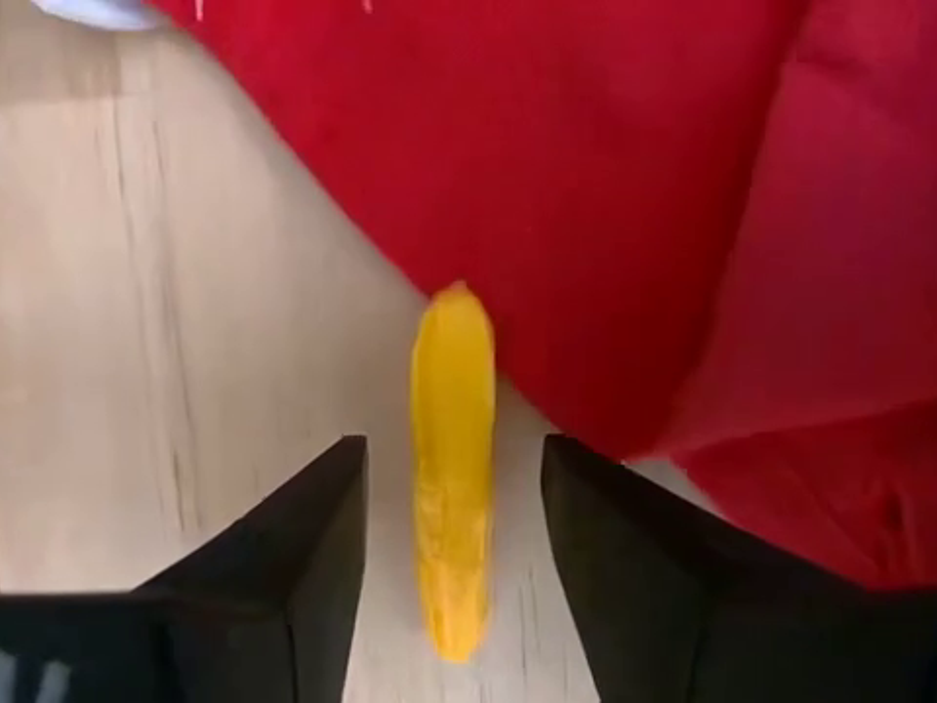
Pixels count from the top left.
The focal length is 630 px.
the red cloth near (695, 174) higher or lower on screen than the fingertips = Higher
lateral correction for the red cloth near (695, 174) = Right by 0.035 m
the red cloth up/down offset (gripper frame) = Up by 0.047 m
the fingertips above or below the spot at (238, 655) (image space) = Above
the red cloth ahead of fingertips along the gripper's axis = 0.006 m
